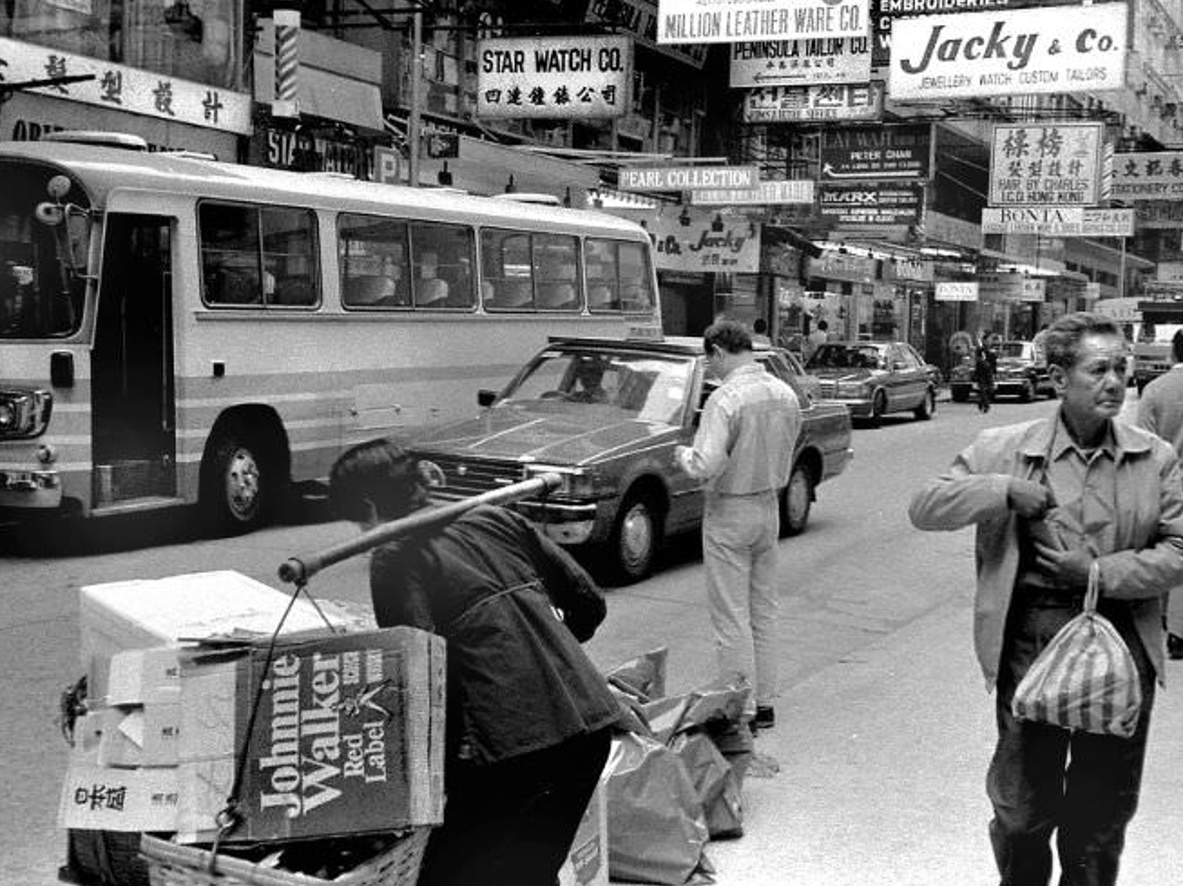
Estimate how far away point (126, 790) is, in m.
3.23
